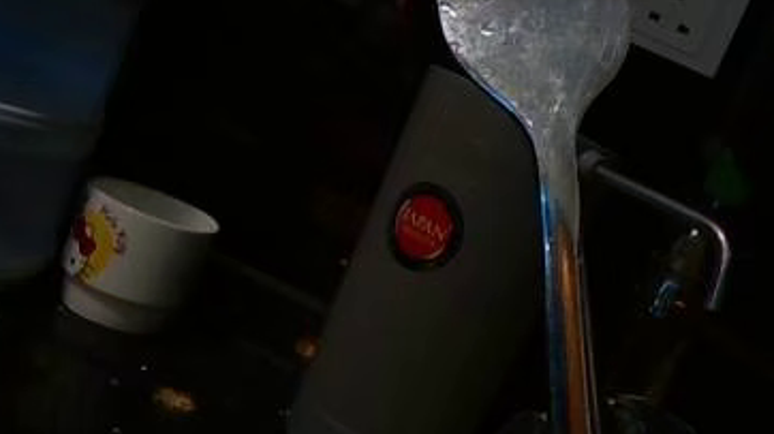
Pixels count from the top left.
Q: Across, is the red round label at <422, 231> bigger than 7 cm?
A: No.
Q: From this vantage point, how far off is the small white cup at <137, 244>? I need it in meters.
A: 0.540 m.
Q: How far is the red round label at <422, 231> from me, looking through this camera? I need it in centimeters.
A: 47.9 cm.
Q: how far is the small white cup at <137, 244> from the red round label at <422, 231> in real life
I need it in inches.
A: 7.7 in.
